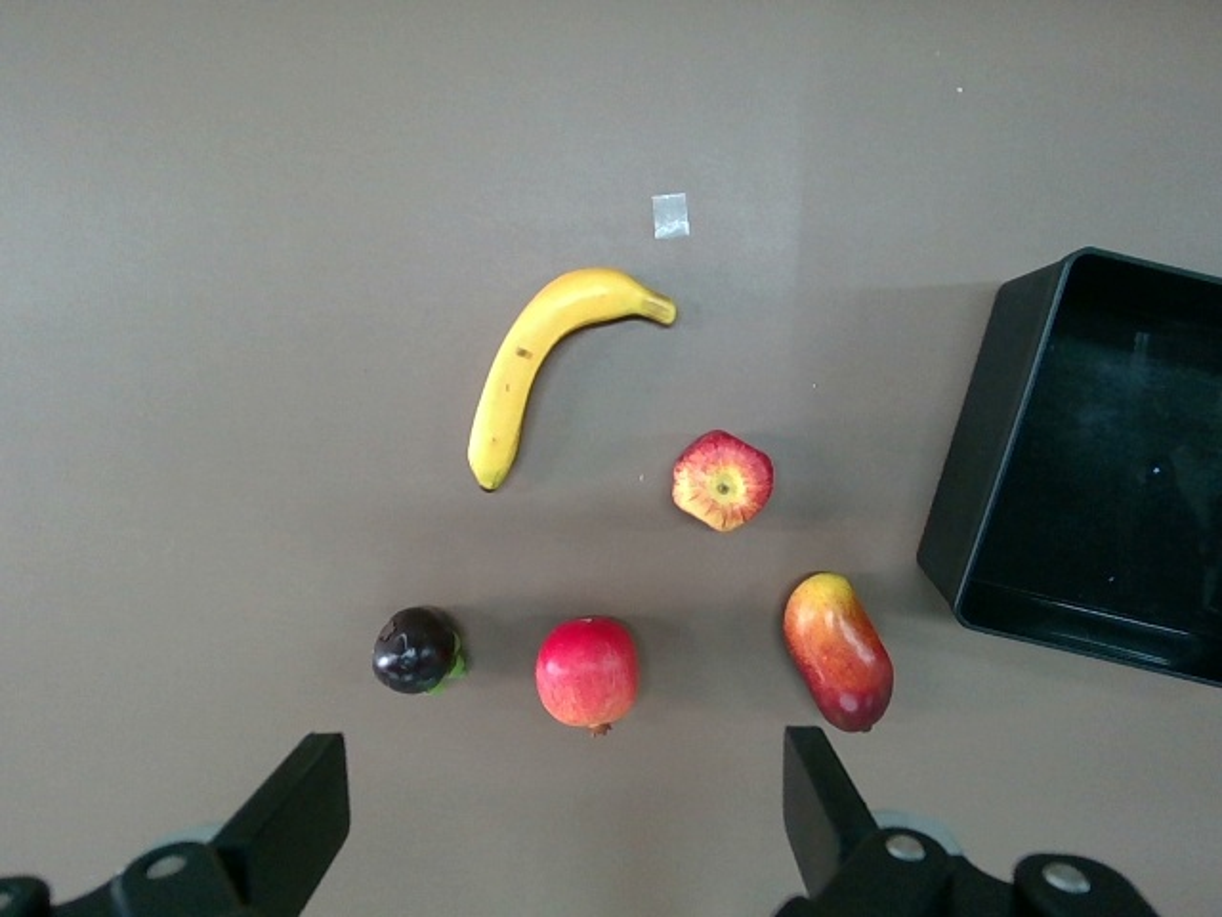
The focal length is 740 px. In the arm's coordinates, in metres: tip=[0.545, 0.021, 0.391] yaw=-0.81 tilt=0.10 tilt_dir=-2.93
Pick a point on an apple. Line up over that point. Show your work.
Apple: pixel (722, 480)
Going straight down, the gripper lands at: (630, 459)
Offset right in the image ≈ 0.063 m
Offset up in the image ≈ -0.005 m
Image right, in the arm's axes = (cos(yaw), sin(yaw)) = (cos(-0.81), sin(-0.81)) = (0.689, -0.724)
Image up, in the arm's axes = (-sin(yaw), cos(yaw)) = (0.724, 0.689)
Move = offset right × image right + offset up × image up = 0.063 × (0.689, -0.724) + (-0.005) × (0.724, 0.689) = (0.040, -0.049) m
New position = tip + move = (0.545, 0.021) + (0.040, -0.049) = (0.585, -0.028) m
Distance to move = √(0.040² + (-0.049)²) = 0.063 m
Lined up before moving (within 0.02 m)? 0.063 ≥ 0.02, so no
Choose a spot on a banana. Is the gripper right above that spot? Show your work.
Banana: pixel (533, 360)
Going straight down, the gripper lands at: (630, 459)
Offset right in the image ≈ -0.064 m
Offset up in the image ≈ 0.076 m
Image right, in the arm's axes = (cos(yaw), sin(yaw)) = (cos(-0.81), sin(-0.81)) = (0.689, -0.724)
Image up, in the arm's axes = (-sin(yaw), cos(yaw)) = (0.724, 0.689)
Move = offset right × image right + offset up × image up = -0.064 × (0.689, -0.724) + 0.076 × (0.724, 0.689) = (0.011, 0.099) m
New position = tip + move = (0.545, 0.021) + (0.011, 0.099) = (0.556, 0.120) m
Distance to move = √(0.011² + 0.099²) = 0.100 m
Lined up (within 0.02 m)? 0.100 ≥ 0.02, so no
